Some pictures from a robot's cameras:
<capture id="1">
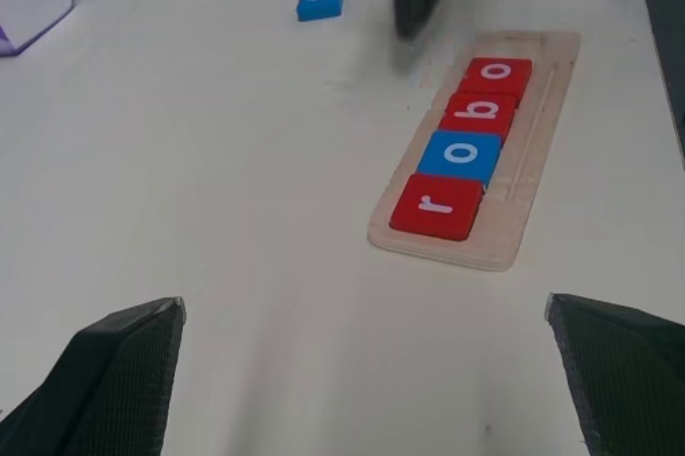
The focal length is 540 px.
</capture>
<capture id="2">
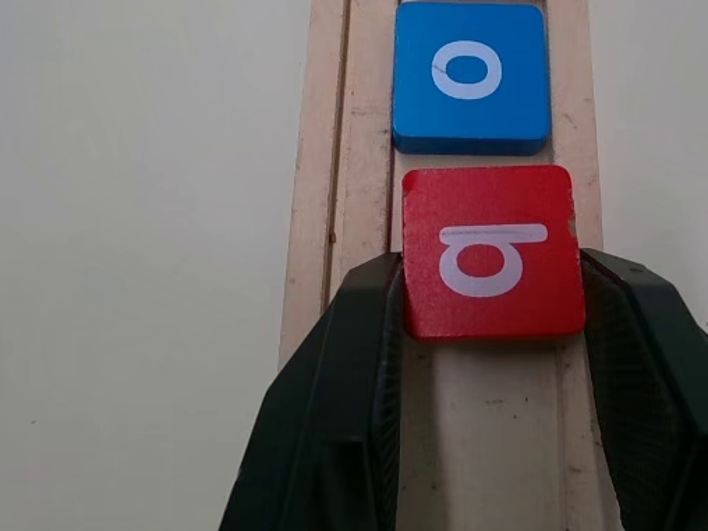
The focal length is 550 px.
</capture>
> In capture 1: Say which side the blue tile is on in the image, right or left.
right
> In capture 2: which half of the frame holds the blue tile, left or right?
right
